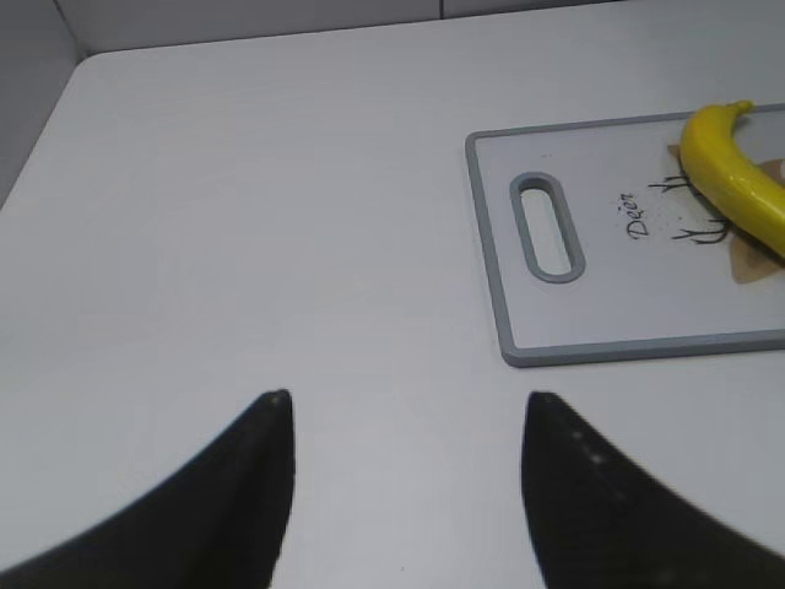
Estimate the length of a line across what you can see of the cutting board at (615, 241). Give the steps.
True size ≈ 17.4 cm
Edge pixels: (484, 254), (734, 230)
Apparent size = sqrt((734 - 484)^2 + (254 - 230)^2) = 251 px
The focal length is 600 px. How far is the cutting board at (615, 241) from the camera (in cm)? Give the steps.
Distance = focal length * true size / apparent size = 600 * 17.4 / 251 = 41.6 cm
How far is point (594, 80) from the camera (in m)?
0.558
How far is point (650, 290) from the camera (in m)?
0.398
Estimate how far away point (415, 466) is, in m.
0.341
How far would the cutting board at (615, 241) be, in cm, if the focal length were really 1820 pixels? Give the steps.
Distance = focal length * true size / apparent size = 1820 * 17.4 / 251 = 126.2 cm
